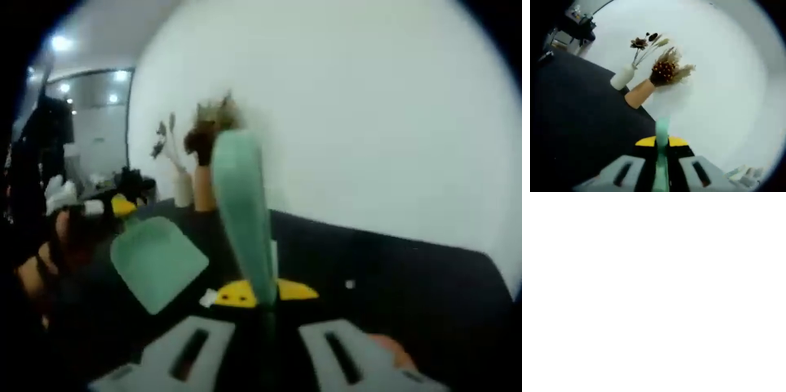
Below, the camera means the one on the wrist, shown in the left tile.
Q1. Tell me how far into the scene the green dustpan at [157, 261] sits, measured from the camera.
A1. Somewhere near 21.2 cm.

Q2. Measure how far the green dustpan at [157, 261] and the spot at pixel [162, 292] are from each other.
A2. About 5.0 cm apart.

Q3. The spot at pixel [344, 123] from the spot at pixel [174, 119], distance?
A3. About 50.8 cm apart.

Q4. Looking at this photo, what's the depth of the spot at pixel [344, 123]?
A4. 35.3 cm.

Q5. Please report the distance between the lens and the spot at pixel [174, 119].
A5. 46.1 cm or so.

